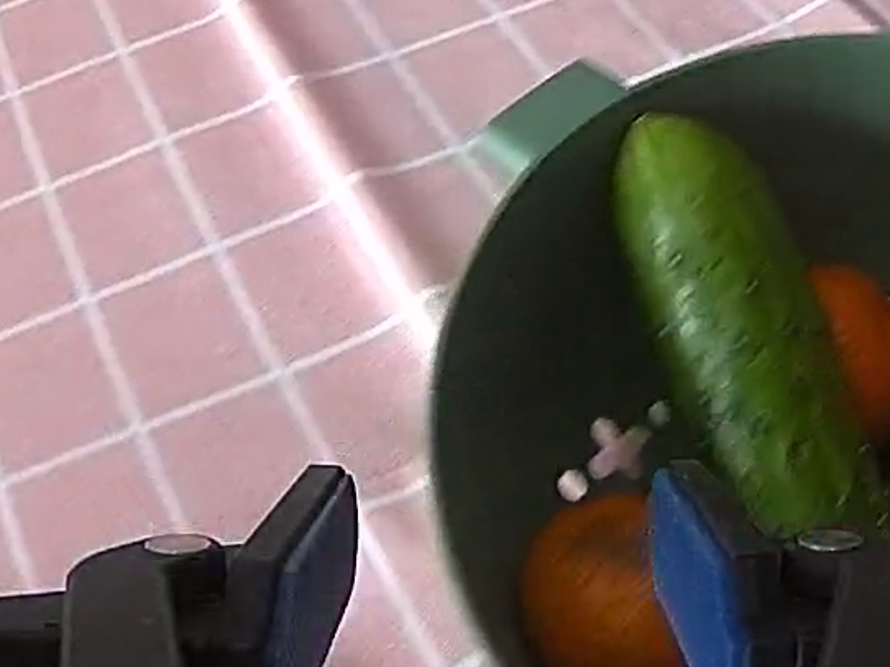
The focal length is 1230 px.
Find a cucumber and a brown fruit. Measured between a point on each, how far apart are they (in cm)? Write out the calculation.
Cucumber: at (744, 337), depth ≈ 23.0 cm
Brown fruit: at (598, 634), depth ≈ 21.2 cm
Gap in the image plane ≈ 6.0 cm
Depth gap = 23.0 − 21.2 = 1.8 cm
Straight-line distance = √(gap in the image plane² + depth gap²) = √(6.0² + 1.8²) = 6.3 cm
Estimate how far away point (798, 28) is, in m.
0.387
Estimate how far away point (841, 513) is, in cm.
22.2
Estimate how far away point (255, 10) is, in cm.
39.3
